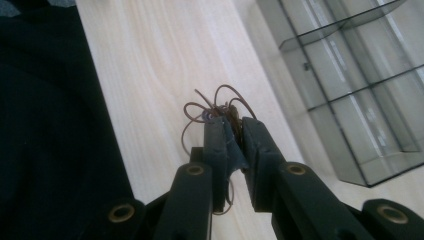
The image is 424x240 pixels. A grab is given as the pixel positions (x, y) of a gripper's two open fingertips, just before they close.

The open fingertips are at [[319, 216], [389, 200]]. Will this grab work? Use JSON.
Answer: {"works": false, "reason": "misses"}

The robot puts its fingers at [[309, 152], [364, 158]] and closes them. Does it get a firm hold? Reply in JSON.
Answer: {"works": true}

